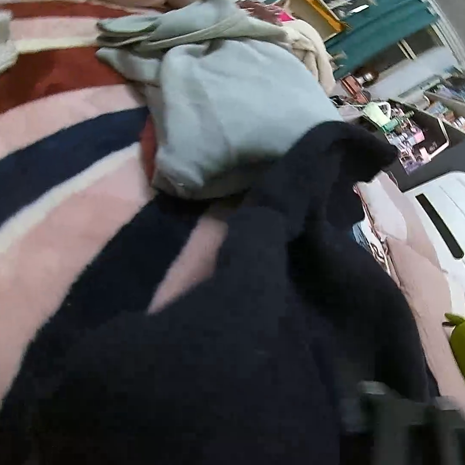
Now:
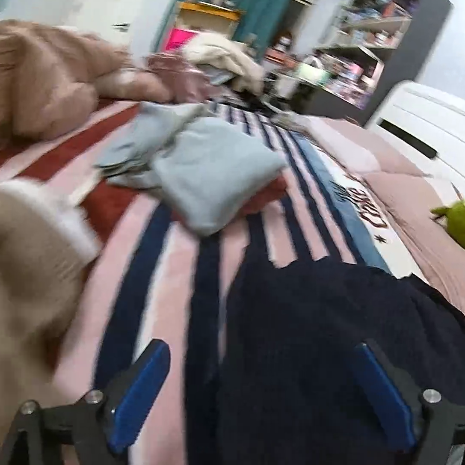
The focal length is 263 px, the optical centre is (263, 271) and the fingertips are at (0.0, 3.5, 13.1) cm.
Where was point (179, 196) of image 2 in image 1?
[174, 102]
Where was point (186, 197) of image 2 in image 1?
[184, 108]
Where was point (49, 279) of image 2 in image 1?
out of view
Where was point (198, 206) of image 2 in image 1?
[193, 128]
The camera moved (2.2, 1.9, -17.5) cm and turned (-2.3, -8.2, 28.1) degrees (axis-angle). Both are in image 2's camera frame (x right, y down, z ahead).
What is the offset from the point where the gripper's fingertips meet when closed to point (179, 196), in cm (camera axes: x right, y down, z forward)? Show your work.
Same point in image 1: (174, 102)
Lens distortion: too large to triangulate
Depth ~ 31.9 cm
Right of the camera ~ -11.0 cm
Down from the camera ~ -9.6 cm
Offset = (right, down, depth) - fingertips = (-11.0, -9.6, 31.9) - (0.0, 3.5, 13.1) = (-11.0, -13.1, 18.8) cm
Between the fingers? no
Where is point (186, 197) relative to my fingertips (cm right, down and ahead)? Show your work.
Same point in image 1: (184, 108)
Lens distortion: too large to triangulate
Depth ~ 31.7 cm
Right of the camera ~ -9.8 cm
Down from the camera ~ -9.4 cm
Offset = (right, down, depth) - fingertips = (-9.8, -9.4, 31.7) - (0.0, 3.5, 13.1) = (-9.8, -12.9, 18.6) cm
Between the fingers? no
